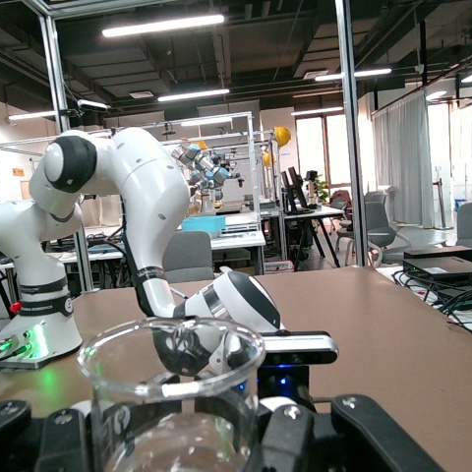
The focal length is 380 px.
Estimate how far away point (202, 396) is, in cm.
9.6
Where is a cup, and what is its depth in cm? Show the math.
Pixel: (175, 402)
Endpoints: (92, 394), (257, 394)
Apparent size = 257 - 92 = 165 px
True size ≈ 4.5 cm
Depth = focal length × true size / apparent size = 380 × 4.5 / 165 = 10.4 cm
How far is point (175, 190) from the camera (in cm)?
64.5
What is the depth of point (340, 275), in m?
1.437
